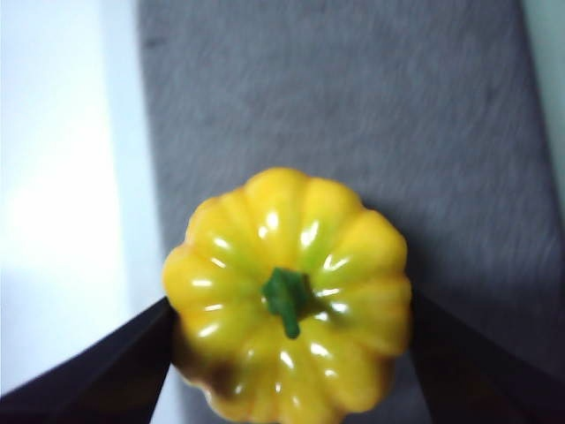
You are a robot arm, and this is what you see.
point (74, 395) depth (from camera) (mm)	73
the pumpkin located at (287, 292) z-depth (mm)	93
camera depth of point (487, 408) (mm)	77
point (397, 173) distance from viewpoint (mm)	159
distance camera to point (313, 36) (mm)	167
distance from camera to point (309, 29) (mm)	167
